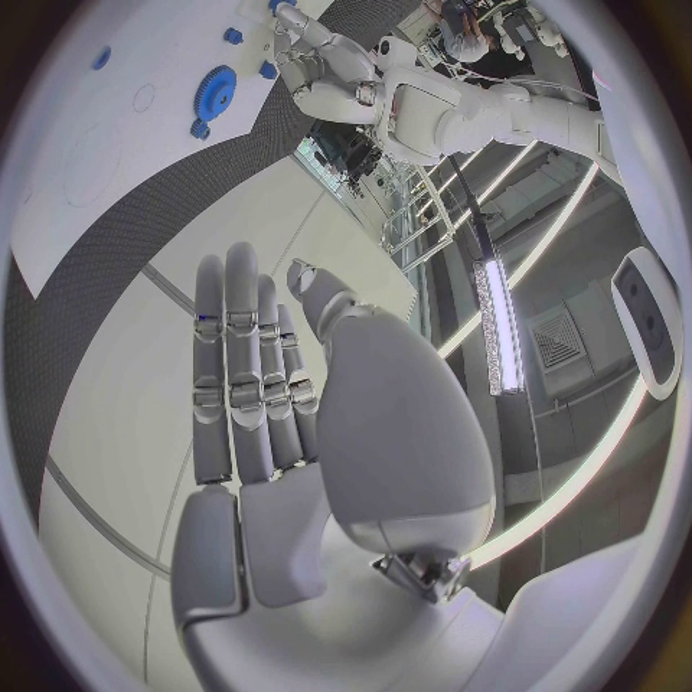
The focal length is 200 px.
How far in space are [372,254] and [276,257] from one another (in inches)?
31.20

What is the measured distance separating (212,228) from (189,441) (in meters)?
1.064

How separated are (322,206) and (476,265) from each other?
114.9 centimetres

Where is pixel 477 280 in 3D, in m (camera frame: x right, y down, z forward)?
(0.480, -0.184, 0.563)

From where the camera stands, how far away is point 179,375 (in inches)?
35.58

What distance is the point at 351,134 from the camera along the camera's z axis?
1413mm

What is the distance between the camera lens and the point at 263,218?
3.770 ft

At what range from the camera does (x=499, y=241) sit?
2.559m

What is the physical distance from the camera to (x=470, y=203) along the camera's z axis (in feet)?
1.857

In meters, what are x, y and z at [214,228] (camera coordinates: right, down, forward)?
(-0.794, -0.600, 1.002)

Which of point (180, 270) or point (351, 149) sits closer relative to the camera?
point (180, 270)

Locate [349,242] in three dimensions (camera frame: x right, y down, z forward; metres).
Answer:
(0.080, -0.654, 1.455)

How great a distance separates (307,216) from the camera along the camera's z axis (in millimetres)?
1292

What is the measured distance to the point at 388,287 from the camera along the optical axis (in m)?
1.661

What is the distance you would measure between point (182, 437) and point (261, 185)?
55.35 inches

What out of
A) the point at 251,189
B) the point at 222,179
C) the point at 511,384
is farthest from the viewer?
the point at 251,189

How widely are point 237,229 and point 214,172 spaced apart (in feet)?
3.152

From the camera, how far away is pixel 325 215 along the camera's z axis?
1.344m

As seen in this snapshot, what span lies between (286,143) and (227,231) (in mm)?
783

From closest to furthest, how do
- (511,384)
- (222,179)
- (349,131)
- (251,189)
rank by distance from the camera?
(222,179)
(511,384)
(251,189)
(349,131)

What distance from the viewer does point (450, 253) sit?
278.8 centimetres

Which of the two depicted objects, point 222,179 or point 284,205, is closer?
point 222,179

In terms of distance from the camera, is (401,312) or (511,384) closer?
(511,384)
